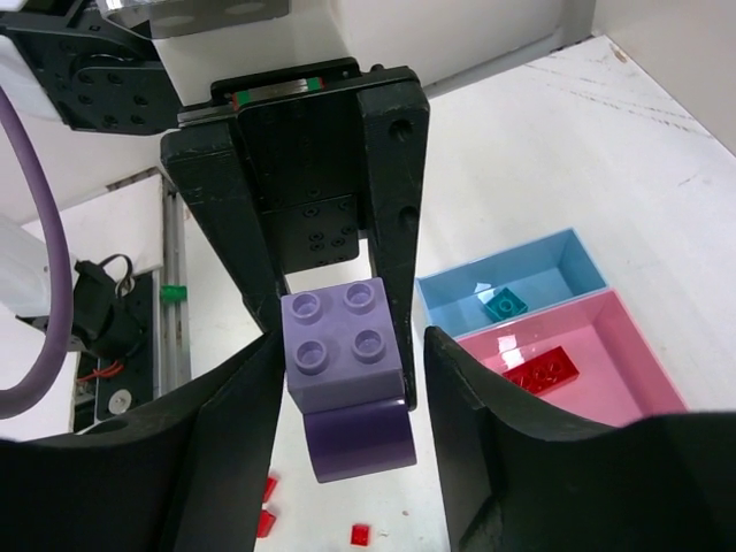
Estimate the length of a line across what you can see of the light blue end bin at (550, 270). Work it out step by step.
Actual span: about 17.8 cm
Edge pixels: (426, 312), (590, 258)
Apparent span = sqrt((590 - 426)^2 + (312 - 258)^2) = 173 px
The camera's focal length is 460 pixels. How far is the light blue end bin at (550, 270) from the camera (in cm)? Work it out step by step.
Distance from the camera = focal length * actual span / apparent span = 460 * 17.8 / 173 = 47.3 cm
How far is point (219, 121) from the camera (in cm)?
14.2
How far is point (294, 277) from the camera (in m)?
0.59
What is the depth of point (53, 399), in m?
0.58
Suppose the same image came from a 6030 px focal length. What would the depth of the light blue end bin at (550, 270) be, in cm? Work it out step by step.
Distance from the camera = focal length * actual span / apparent span = 6030 * 17.8 / 173 = 620.4 cm
